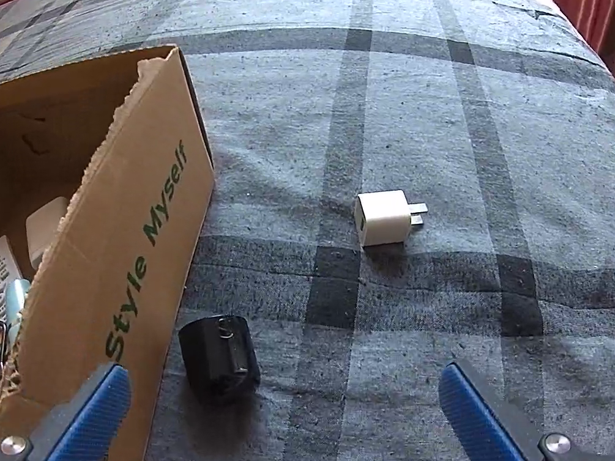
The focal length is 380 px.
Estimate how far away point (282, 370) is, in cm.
19.6
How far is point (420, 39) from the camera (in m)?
0.358
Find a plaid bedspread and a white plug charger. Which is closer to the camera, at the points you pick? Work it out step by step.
Plaid bedspread: at (350, 61), depth ≈ 34.0 cm
White plug charger: at (384, 216), depth ≈ 21.7 cm
Depths: 21.7 < 34.0
Closer: white plug charger
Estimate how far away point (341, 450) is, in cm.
17.0
